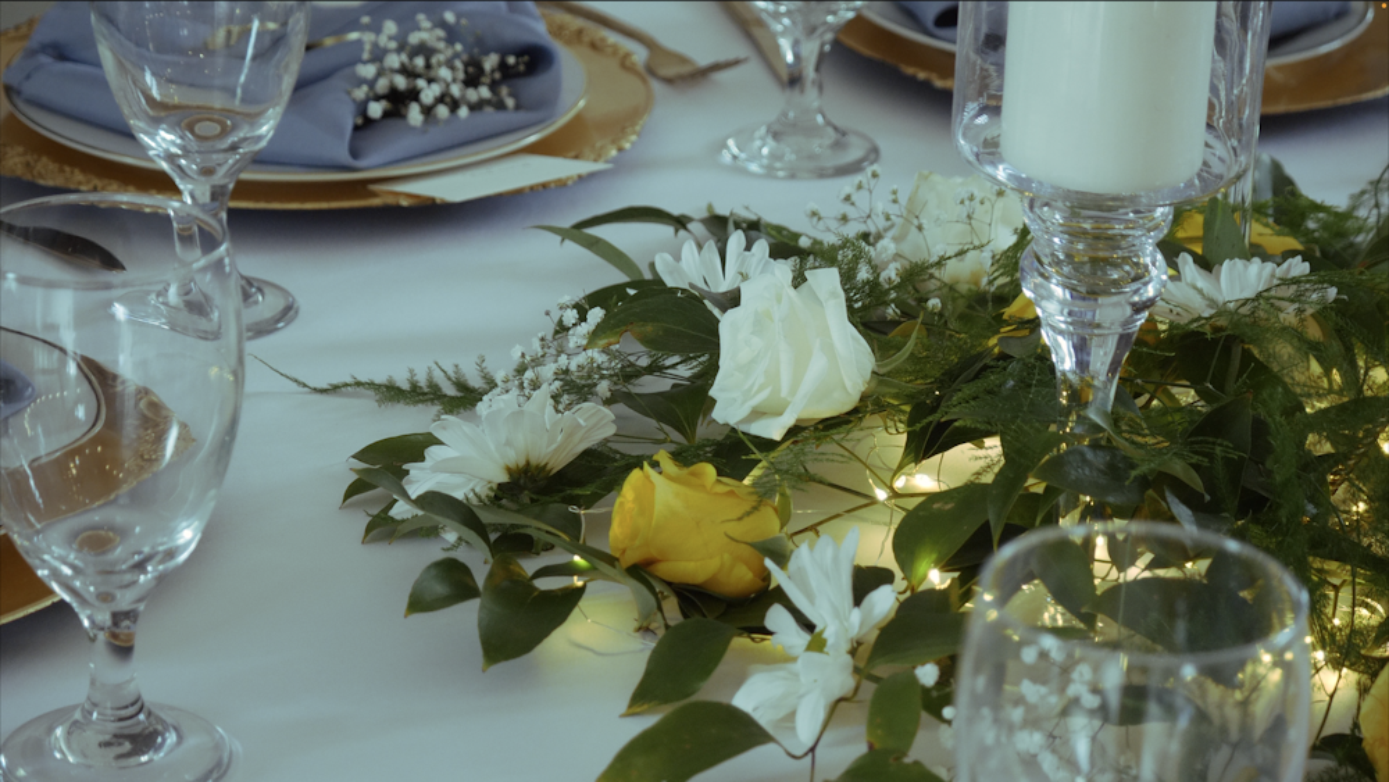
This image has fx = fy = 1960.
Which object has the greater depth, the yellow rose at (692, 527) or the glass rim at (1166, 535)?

The yellow rose.

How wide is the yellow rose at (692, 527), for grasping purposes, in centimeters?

Approximately 4.2 cm.

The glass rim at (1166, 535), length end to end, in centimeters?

Approximately 6.8 cm.

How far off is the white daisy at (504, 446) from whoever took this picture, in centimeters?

Approximately 57.1 cm.

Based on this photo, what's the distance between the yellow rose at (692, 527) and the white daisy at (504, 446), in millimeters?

Approximately 72 mm.

